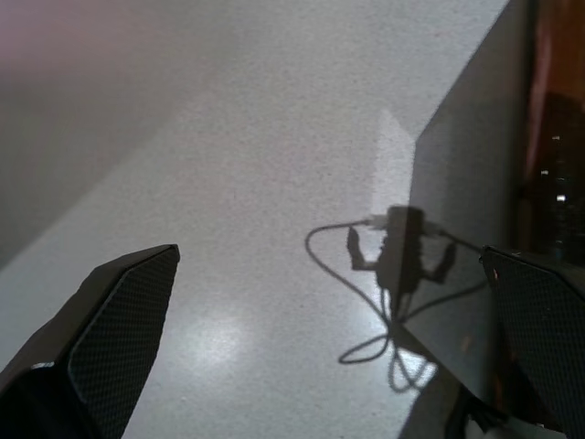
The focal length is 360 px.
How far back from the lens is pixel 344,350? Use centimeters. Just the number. 56.5
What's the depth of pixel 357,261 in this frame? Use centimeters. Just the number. 57.5
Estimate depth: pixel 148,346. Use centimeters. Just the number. 9.2
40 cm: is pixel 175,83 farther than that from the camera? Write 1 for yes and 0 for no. 1
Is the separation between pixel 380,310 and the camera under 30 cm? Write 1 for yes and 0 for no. 0
